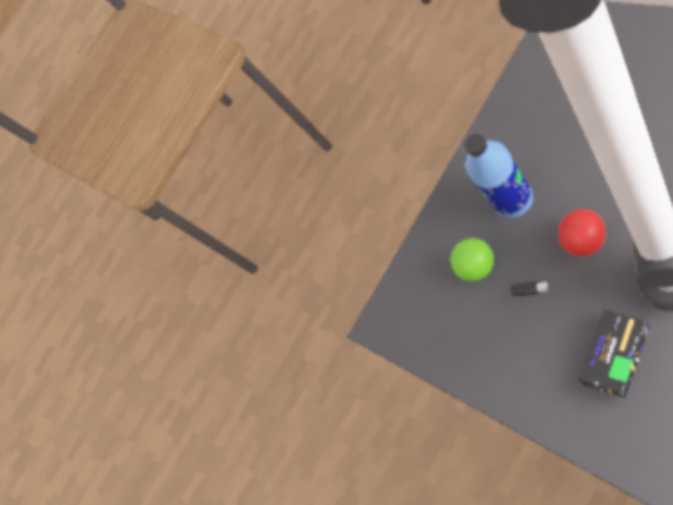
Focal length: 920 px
Seen from the camera, of the point at (218, 360) and the box seen at (614, 353) the further one is the point at (218, 360).
In terms of distance to the camera, between the bottle seen at (497, 177) and the point at (539, 458) the larger belongs to the point at (539, 458).
Between the point at (343, 135) and the bottle seen at (497, 177), the distance is one hundred twenty-two centimetres.
The point at (343, 135) is at a depth of two hundred forty-nine centimetres.
The real-world distance between the point at (604, 315) and the box seen at (614, 353) is approximately six centimetres.
Of the point at (604, 315) and the point at (271, 106), the more remote from the camera is the point at (271, 106).
Seen from the camera, the point at (399, 195) lies at a depth of two hundred thirty-four centimetres.
Measured in 3D, the distance from the point at (218, 360) to the point at (271, 106) is seventy-three centimetres.
